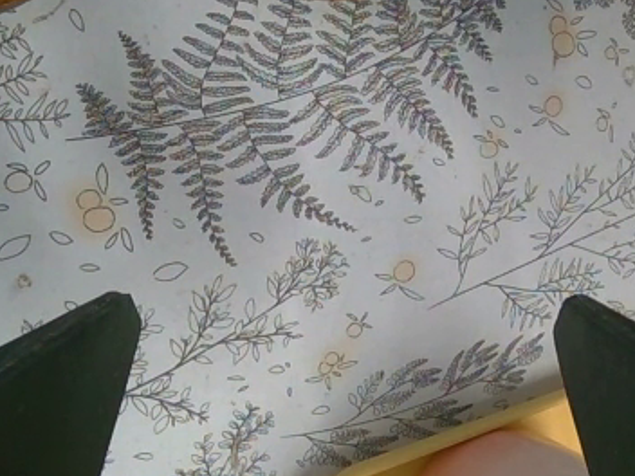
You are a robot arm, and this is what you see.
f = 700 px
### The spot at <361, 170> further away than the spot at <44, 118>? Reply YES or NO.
YES

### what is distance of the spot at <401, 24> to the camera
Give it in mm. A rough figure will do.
The depth is 237 mm.

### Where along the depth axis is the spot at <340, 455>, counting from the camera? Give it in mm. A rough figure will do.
255 mm.

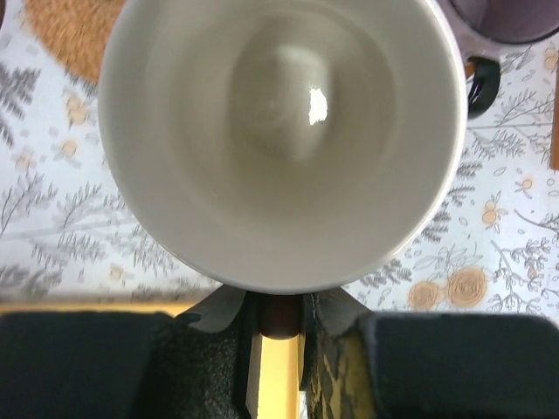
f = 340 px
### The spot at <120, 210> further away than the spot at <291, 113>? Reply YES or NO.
YES

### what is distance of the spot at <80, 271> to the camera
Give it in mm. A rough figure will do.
The depth is 254 mm.

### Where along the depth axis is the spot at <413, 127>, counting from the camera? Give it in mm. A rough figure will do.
91 mm.

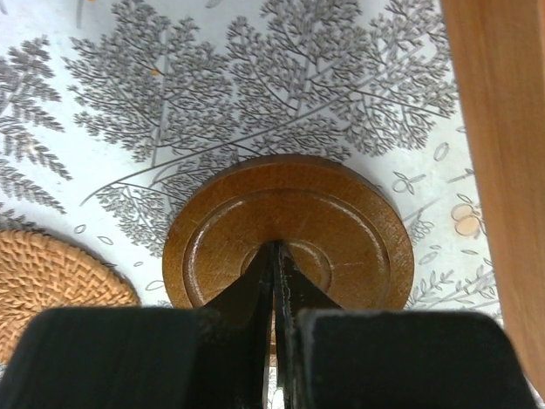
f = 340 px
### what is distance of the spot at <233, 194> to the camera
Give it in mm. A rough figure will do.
The depth is 135 mm.

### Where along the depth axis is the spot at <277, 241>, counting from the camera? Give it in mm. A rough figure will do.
140 mm.

